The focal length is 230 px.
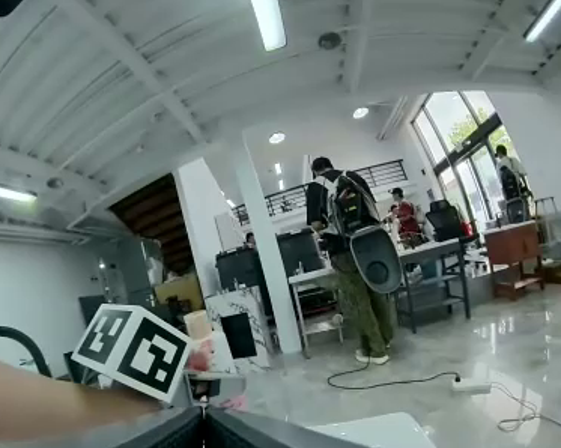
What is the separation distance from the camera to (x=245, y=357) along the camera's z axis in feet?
5.943

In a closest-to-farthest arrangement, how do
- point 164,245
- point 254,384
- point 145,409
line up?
point 145,409
point 254,384
point 164,245

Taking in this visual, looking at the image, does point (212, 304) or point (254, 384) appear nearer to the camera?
point (254, 384)

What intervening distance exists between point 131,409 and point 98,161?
323.1 cm

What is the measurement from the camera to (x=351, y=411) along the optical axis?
103.6cm

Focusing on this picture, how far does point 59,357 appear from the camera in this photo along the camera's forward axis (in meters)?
1.942

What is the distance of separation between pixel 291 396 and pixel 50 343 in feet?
11.858

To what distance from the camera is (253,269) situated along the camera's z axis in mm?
2691

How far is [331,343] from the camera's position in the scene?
2228 mm

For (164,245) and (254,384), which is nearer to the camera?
(254,384)

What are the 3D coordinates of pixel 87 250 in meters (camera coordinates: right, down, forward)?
(-3.711, 0.299, 3.426)

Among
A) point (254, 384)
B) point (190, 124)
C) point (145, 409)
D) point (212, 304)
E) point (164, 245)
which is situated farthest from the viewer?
point (164, 245)

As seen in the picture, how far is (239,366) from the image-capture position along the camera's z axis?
1793 mm

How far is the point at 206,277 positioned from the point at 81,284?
8.771ft

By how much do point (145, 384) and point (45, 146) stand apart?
2966 mm

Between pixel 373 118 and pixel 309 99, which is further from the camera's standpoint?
pixel 373 118

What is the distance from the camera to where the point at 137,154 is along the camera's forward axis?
8.566 feet

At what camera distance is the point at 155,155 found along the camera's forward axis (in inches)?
105.89

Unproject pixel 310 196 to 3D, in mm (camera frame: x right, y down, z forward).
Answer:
(239, -222, 1920)

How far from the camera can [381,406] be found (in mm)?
1023

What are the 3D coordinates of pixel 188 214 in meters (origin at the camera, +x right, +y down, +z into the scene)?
(-1.145, -0.164, 2.790)

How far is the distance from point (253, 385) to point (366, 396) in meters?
0.886

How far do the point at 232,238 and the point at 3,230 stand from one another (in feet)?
11.716
